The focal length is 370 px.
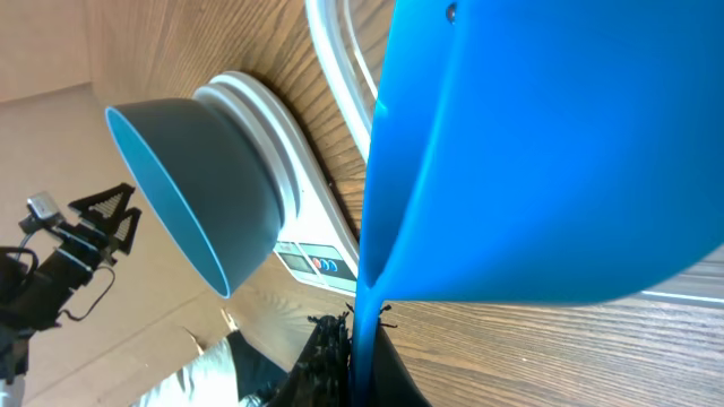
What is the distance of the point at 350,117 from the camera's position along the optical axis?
11.8 cm

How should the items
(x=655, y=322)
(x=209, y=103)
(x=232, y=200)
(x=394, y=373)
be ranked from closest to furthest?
(x=394, y=373) → (x=655, y=322) → (x=232, y=200) → (x=209, y=103)

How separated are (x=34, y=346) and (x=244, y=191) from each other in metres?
0.976

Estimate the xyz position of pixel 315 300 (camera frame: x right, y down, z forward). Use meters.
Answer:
(-0.055, 0.123, 0.458)

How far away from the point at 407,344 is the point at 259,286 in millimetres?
369

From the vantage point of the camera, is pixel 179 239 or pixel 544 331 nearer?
pixel 544 331

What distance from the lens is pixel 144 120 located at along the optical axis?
0.222m

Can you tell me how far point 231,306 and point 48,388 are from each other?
1.456 feet

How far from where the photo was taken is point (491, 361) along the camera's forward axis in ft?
0.838

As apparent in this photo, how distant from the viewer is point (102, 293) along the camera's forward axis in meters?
0.930

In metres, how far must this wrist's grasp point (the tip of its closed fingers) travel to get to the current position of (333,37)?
0.085

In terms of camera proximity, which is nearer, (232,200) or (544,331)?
(544,331)

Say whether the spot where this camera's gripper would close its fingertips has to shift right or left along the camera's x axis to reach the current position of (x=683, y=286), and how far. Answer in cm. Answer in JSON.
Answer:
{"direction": "right", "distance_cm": 12.7}

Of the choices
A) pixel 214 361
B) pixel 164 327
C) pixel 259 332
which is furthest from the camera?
pixel 214 361

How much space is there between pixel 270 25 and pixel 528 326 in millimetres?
253

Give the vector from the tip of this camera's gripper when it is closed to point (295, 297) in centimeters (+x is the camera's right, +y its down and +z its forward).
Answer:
(-8.8, 9.9, 41.6)

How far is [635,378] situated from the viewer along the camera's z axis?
0.178m

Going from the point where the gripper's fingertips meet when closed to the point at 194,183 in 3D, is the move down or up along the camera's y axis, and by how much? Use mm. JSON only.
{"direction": "up", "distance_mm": 46}

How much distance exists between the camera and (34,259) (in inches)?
20.24

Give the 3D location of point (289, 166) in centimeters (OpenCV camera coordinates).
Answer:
(-5.1, -2.6, 27.1)

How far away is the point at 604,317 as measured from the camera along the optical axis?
174 millimetres

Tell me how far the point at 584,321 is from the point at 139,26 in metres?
0.541

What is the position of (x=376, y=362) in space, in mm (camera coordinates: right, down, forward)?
(3, 30, 68)

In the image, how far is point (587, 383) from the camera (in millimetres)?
201

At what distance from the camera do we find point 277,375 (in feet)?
3.795

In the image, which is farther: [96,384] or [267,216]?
[96,384]

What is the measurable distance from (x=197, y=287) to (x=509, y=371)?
99.2cm
